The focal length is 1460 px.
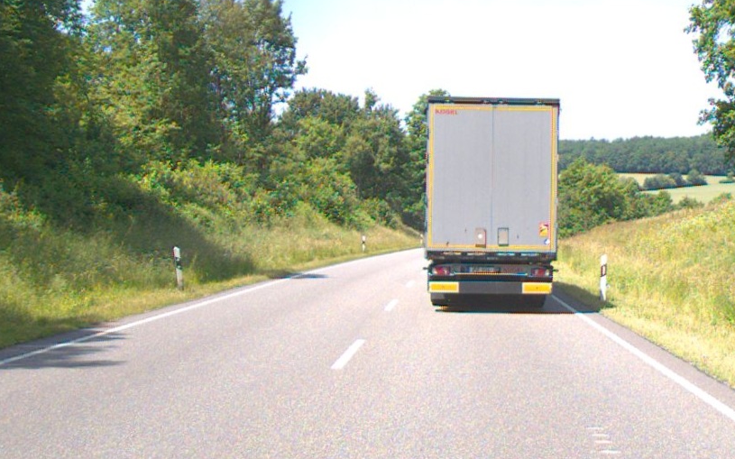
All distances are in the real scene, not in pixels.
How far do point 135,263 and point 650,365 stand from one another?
24.9m

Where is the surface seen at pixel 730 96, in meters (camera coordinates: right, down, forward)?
(10.14, -3.56, 40.00)

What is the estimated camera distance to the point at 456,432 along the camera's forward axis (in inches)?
448

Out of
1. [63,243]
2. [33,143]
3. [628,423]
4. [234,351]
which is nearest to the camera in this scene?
[628,423]

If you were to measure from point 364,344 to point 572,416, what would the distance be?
7802 mm

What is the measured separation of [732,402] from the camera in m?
13.3

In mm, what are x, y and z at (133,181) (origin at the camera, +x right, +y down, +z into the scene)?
(-9768, -1917, 62450)

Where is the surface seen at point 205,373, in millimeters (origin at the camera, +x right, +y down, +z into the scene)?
(-1735, 1480, 15891)

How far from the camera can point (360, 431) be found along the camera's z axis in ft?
37.1

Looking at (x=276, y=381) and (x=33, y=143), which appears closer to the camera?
(x=276, y=381)

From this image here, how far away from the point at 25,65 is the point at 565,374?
135 ft

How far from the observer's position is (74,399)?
13.5m

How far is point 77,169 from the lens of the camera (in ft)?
199

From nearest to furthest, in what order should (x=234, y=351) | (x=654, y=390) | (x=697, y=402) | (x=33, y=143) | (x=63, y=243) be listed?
(x=697, y=402), (x=654, y=390), (x=234, y=351), (x=63, y=243), (x=33, y=143)

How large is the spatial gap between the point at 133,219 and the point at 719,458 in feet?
146

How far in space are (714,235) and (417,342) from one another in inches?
1034

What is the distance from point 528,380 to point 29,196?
111 feet

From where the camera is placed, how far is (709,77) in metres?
39.6

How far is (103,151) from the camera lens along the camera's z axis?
232 ft

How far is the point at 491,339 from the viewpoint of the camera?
21.1 m

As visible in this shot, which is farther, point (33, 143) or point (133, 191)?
point (133, 191)

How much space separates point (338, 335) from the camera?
21.6 m
